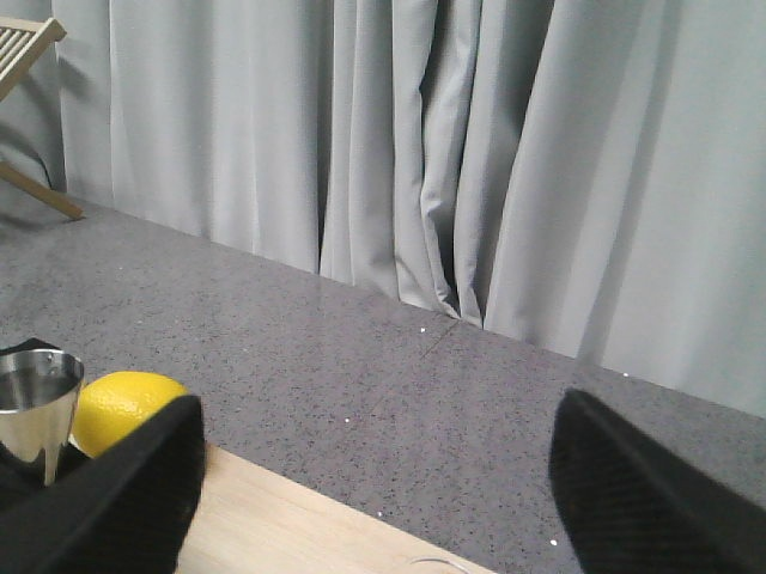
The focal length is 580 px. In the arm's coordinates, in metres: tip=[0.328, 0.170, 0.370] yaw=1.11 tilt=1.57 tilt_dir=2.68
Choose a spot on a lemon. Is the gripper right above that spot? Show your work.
Lemon: pixel (121, 401)
Going straight down, the gripper lands: below the picture
Gap right in the picture: about -0.162 m
Gap up in the picture: about 0.232 m
Picture right, in the arm's axes = (cos(yaw), sin(yaw)) = (cos(1.11), sin(1.11)) = (0.445, 0.896)
Picture up, in the arm's axes = (-sin(yaw), cos(yaw)) = (-0.896, 0.445)
Move = gap right * picture right + gap up * picture up = -0.162 * (0.445, 0.896) + 0.232 * (-0.896, 0.445) = (-0.280, -0.042) m
New position = tip + move = (0.328, 0.170) + (-0.280, -0.042) = (0.048, 0.128) m
Length of the move = sqrt((-0.280)^2 + (-0.042)^2) = 0.283 m
Lined up (within 0.02 m)? 0.283 >= 0.02, so no
